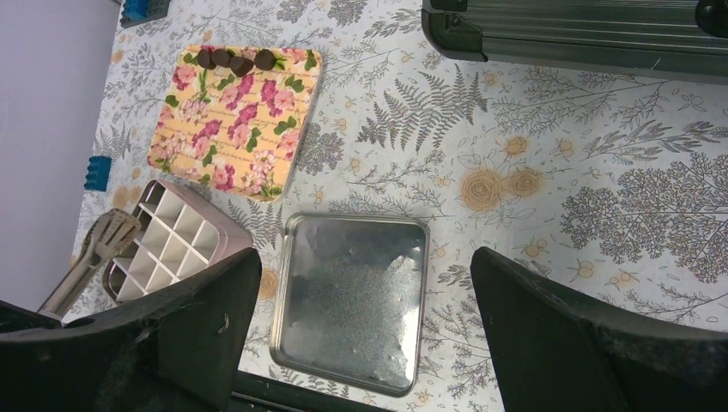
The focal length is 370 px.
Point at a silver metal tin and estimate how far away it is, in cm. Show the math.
Location: (349, 302)
Endpoints: (340, 381), (361, 216)
Size in pixels = sqrt((361 - 340)^2 + (381 - 216)^2) = 166 px
Physical size: about 18.7 cm
Depth = focal length * physical size / size in pixels = 370 * 18.7 / 166 = 41.7 cm
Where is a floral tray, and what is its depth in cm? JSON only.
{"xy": [231, 124], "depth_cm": 54.9}
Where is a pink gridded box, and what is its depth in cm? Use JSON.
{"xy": [191, 236], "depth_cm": 49.1}
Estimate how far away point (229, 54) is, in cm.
56.6
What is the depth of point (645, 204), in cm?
32.1
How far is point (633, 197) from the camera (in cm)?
32.5
